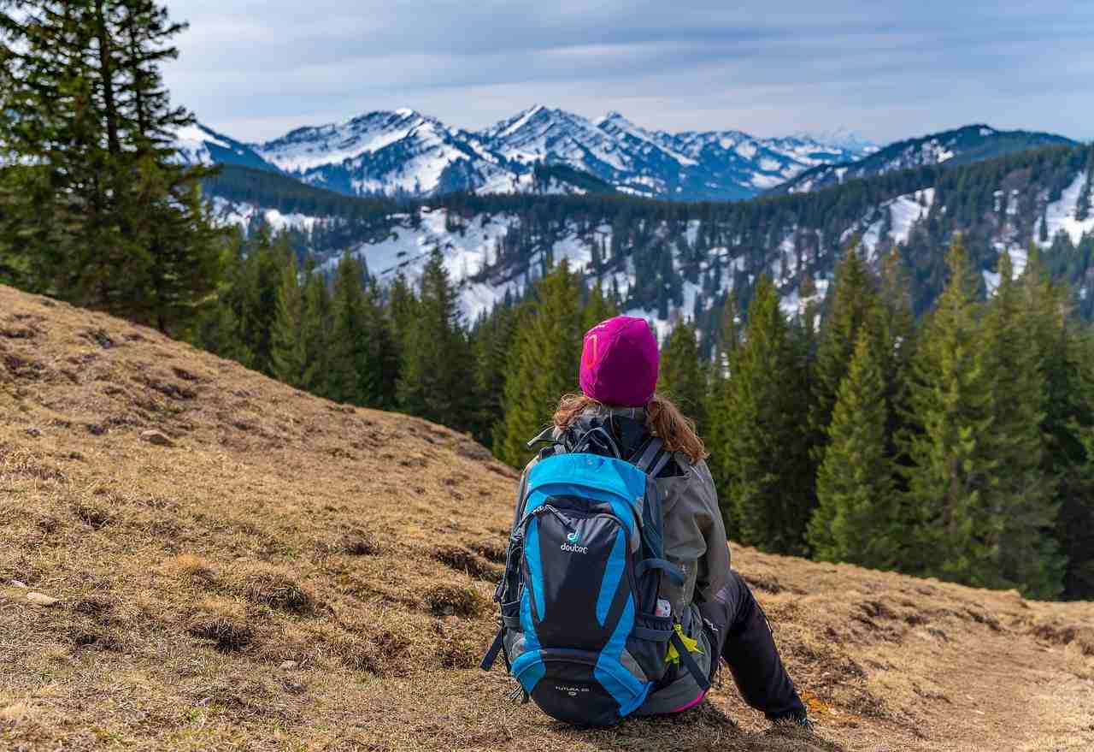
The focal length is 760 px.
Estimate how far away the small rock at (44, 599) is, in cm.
529.3
